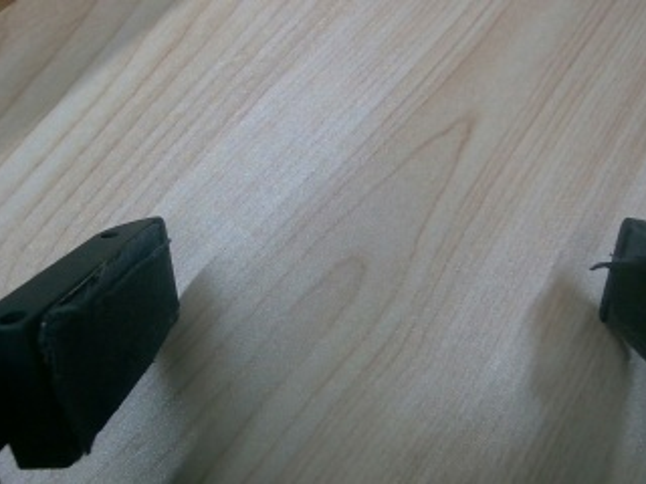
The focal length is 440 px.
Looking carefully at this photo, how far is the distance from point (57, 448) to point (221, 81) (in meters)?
0.096

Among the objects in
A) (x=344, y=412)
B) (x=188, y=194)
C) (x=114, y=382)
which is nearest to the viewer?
(x=114, y=382)

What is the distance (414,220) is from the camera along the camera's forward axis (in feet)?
0.336

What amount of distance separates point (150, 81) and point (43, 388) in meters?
0.094

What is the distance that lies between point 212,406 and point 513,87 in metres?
0.109

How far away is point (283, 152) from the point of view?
0.368 feet

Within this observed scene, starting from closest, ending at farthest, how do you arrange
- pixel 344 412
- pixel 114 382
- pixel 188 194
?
1. pixel 114 382
2. pixel 344 412
3. pixel 188 194

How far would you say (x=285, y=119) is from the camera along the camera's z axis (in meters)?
0.116

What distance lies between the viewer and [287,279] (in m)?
0.099

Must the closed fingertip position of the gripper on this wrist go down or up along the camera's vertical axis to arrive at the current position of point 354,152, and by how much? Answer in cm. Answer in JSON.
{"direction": "up", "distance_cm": 2.5}

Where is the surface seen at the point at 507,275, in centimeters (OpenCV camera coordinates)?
(4.2, 0.7, 9.6)

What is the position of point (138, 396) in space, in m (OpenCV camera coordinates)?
(-0.037, 0.031, 0.092)

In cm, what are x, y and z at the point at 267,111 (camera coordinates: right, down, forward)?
(-1.4, -3.5, 11.8)

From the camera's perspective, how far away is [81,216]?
0.357 ft

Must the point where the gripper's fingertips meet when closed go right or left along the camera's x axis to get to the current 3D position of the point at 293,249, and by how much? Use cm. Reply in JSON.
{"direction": "left", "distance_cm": 2.5}

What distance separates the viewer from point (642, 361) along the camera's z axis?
8.7 cm

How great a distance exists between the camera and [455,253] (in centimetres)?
9.9

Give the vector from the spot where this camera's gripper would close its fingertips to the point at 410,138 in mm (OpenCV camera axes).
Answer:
(4, -29, 1)

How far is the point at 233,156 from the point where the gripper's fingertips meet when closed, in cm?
4.7

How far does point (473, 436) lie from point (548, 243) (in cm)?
4.7

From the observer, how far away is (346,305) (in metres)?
0.096

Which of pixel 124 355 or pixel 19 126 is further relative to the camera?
pixel 19 126

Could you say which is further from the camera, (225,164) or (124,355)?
(225,164)

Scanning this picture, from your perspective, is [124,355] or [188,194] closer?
[124,355]

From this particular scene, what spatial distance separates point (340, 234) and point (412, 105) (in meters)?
0.042

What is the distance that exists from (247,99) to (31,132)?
0.056 m

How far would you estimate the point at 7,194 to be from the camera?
113mm
